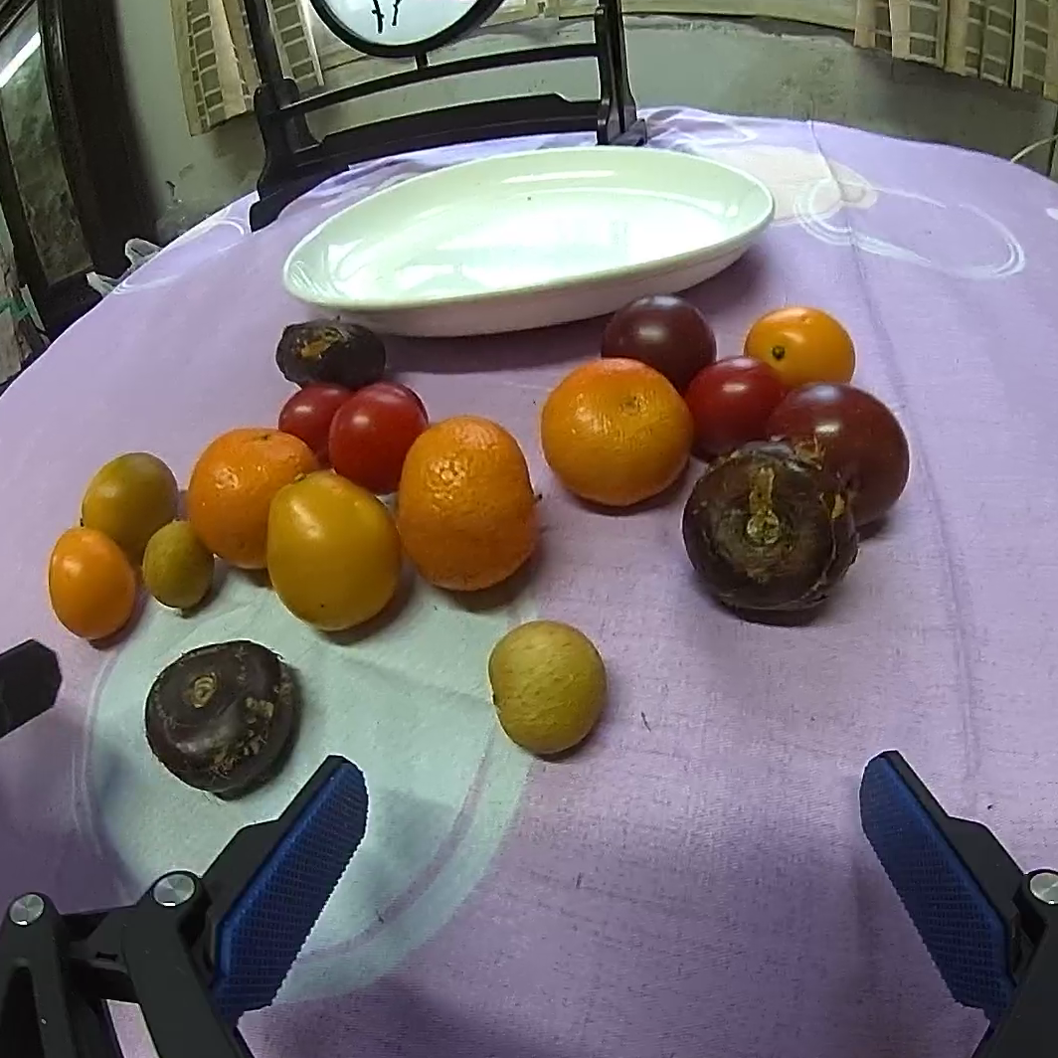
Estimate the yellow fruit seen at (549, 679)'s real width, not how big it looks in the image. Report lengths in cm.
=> It measures about 2.4cm.
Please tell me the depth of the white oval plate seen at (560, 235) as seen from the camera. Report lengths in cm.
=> Looks like 29.9cm.
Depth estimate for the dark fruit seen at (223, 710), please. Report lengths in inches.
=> Approximately 4.8in.
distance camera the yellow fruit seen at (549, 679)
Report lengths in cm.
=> Depth: 12.3cm.
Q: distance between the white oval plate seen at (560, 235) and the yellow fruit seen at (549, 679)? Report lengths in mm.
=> That's roughly 278mm.
